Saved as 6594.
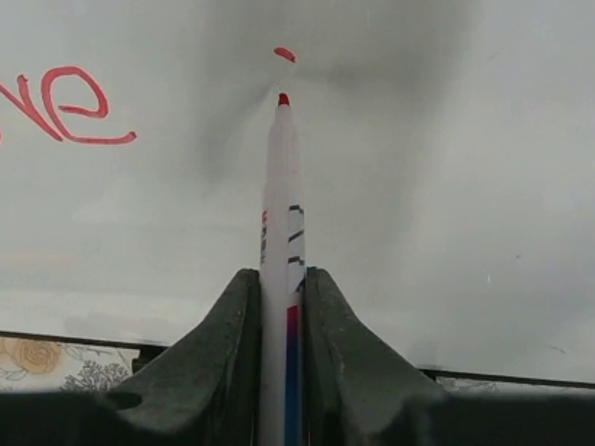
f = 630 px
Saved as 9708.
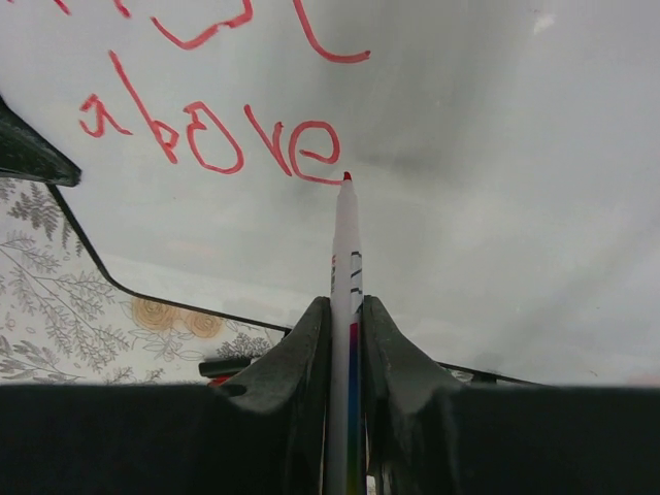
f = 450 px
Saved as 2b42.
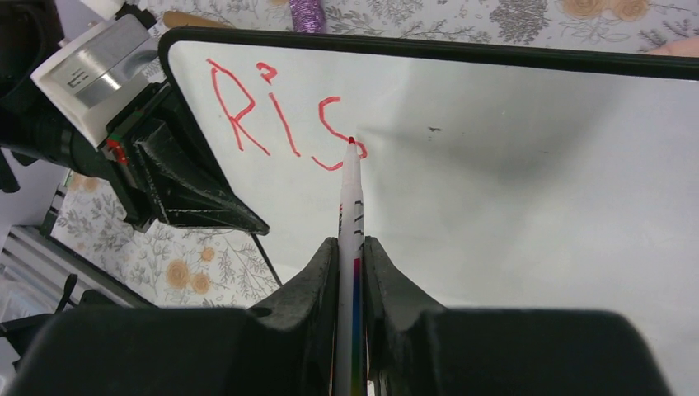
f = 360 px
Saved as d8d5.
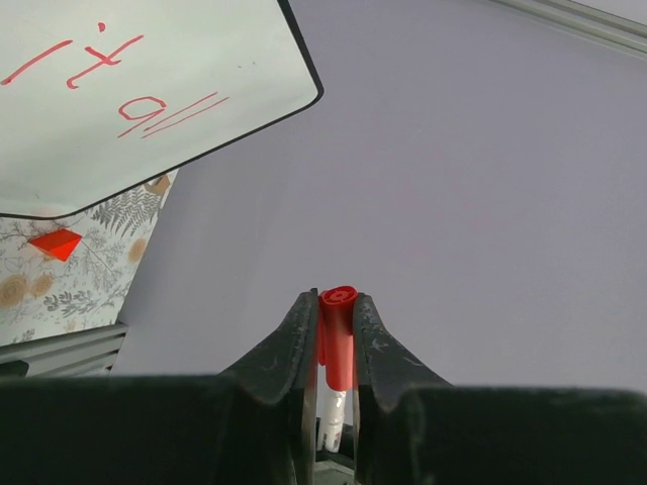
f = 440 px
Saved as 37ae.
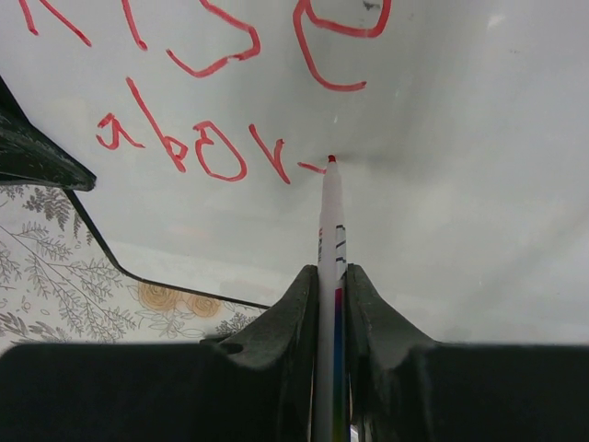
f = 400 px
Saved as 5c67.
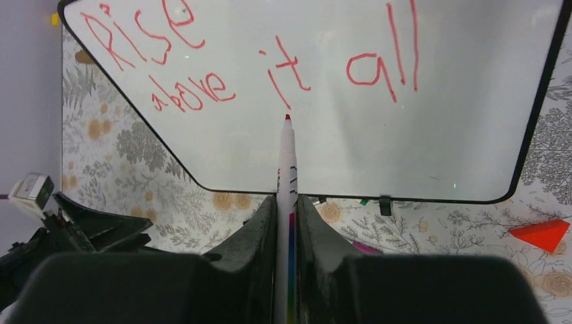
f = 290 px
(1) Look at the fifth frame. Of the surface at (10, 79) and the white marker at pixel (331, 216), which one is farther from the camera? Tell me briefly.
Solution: The surface at (10, 79).
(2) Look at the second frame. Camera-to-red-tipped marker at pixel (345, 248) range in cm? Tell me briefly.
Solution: 14.9 cm, roughly.
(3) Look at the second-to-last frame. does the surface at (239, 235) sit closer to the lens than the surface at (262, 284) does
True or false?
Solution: True
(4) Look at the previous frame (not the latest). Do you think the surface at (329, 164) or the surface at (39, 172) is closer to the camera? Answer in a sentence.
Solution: The surface at (329, 164) is in front.
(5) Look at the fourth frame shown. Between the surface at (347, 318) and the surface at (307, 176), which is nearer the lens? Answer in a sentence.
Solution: The nearer one is the surface at (347, 318).
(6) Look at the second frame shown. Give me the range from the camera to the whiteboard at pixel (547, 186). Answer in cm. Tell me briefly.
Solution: Around 17.3 cm.
